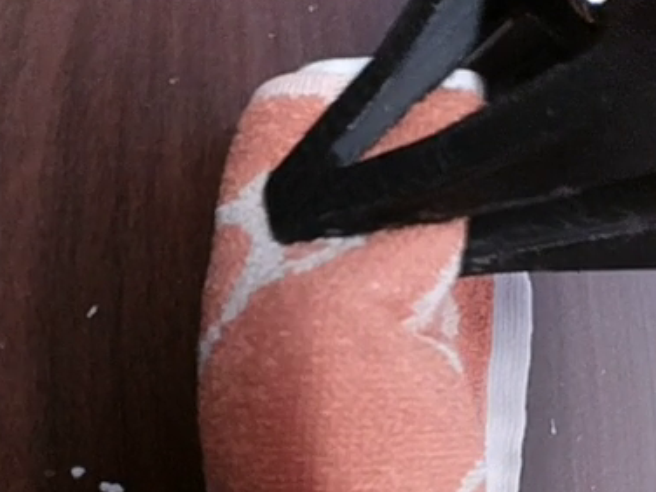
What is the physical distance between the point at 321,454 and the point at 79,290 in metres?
0.055

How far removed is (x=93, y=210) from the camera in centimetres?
10.5

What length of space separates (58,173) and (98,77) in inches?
0.89

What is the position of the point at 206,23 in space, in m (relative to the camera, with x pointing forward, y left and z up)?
(0.132, 0.029, 0.053)

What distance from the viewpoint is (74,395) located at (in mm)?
95

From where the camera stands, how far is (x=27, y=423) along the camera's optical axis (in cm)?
8.8

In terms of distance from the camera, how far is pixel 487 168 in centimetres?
7.7

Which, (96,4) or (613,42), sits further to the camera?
(96,4)

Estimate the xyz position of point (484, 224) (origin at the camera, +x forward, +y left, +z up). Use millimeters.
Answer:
(93, -25, 4)

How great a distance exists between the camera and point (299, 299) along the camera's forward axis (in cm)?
8.2

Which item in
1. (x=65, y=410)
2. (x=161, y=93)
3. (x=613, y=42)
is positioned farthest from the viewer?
(x=161, y=93)

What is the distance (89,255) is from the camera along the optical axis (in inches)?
4.06

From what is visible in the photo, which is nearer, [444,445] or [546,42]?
[444,445]

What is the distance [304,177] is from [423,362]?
0.119 feet

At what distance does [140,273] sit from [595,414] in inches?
7.85

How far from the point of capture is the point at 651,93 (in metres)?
0.060

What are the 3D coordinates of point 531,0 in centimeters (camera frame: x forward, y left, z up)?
(9.4, -3.5, 4.3)

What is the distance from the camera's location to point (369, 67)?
98mm

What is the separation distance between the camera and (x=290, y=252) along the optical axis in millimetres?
88

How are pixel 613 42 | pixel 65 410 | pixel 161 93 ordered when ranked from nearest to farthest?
pixel 613 42 → pixel 65 410 → pixel 161 93

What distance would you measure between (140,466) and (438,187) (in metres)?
0.072

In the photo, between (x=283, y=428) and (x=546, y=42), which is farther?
(x=546, y=42)

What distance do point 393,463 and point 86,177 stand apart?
0.076 metres
